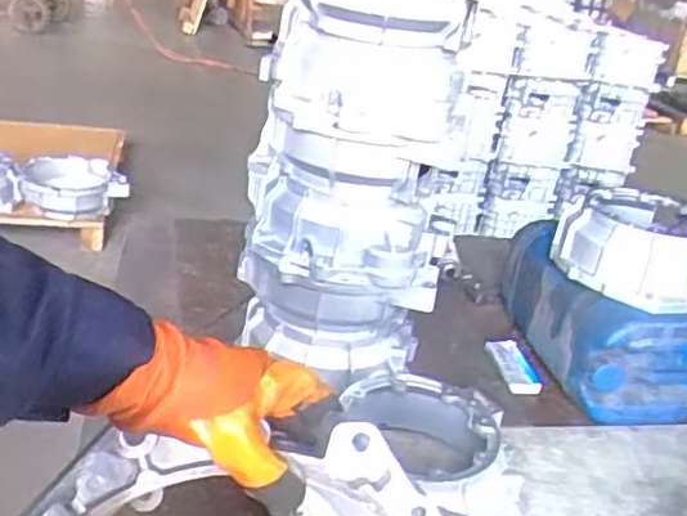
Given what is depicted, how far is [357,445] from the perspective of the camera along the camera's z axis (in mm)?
495

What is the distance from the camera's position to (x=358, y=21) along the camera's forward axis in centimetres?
115.8

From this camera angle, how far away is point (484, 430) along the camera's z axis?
3.969 ft

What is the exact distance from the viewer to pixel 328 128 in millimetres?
1193

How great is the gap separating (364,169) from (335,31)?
213 millimetres

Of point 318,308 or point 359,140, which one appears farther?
point 318,308

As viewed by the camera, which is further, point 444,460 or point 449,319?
point 449,319

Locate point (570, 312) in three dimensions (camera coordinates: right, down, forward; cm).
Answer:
(40.9, 9.7, 143.7)

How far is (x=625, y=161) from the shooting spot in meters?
2.570

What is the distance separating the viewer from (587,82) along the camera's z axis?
7.764ft

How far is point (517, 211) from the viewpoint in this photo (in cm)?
275.2

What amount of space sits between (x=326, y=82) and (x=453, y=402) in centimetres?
53.5

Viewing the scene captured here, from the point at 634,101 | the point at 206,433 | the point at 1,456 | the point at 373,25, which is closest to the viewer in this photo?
the point at 206,433

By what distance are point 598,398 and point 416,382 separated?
379mm

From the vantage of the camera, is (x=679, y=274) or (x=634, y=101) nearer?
(x=679, y=274)

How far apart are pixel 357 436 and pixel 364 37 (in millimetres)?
806

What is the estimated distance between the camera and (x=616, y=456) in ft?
4.327

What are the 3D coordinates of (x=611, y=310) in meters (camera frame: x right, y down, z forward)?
(0.458, 0.090, 1.360)

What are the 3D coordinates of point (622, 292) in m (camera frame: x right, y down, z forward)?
(0.479, 0.060, 1.369)

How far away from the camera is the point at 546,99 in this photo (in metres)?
2.427

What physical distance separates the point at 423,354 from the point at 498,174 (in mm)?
1220

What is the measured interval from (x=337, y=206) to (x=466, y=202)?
5.149 ft

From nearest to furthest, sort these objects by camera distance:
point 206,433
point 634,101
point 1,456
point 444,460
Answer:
1. point 206,433
2. point 444,460
3. point 1,456
4. point 634,101
